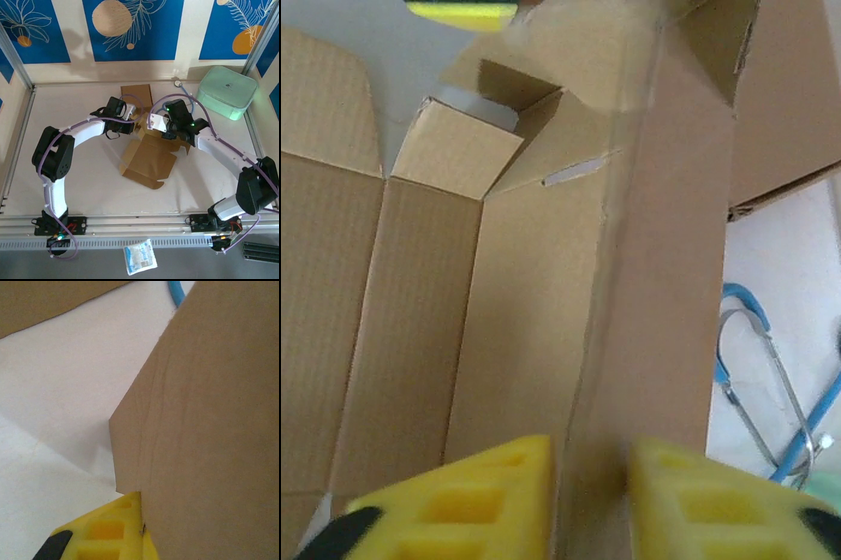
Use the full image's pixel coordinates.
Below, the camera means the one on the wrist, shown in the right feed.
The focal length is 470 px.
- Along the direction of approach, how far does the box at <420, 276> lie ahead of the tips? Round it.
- The box at <420, 276> is 13cm ahead.
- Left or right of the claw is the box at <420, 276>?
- The box at <420, 276>? left.
